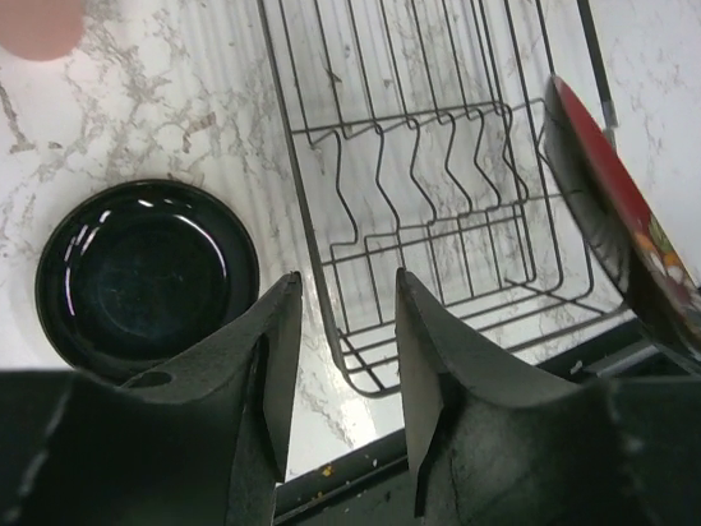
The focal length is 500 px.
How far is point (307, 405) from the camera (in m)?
0.415
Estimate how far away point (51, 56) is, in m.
0.356
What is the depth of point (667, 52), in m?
0.575
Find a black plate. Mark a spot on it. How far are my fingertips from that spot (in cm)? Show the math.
Where the fingertips would meet: pixel (347, 284), depth ≈ 14.9 cm
Black plate: pixel (146, 275), depth ≈ 36.9 cm
Ahead = object depth - fingertip depth = 36.9 - 14.9 = 22.0 cm
Right of the fingertips ≈ -15.2 cm
Down from the fingertips ≈ 2.1 cm
Distance = sqrt(ahead^2 + right^2 + down^2) = sqrt(22.0^2 + (-15.2)^2 + 2.1^2) = 26.8 cm
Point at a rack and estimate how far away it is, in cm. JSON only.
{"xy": [436, 156], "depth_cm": 46.6}
